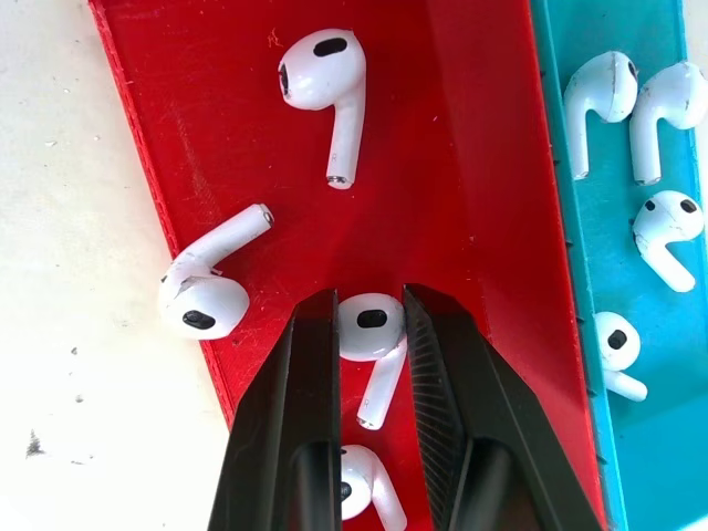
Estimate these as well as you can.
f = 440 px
Where along the depth axis is the earbud at (374,344), counting from the camera in centimeters? Answer: Around 9.3cm
Is the point at (522,19) farther from the camera than the point at (135,383), or is it the other way around? Answer: The point at (135,383)
Find the distance between the point at (168,408) and the camera. (in centimeters) Answer: Around 10.8cm
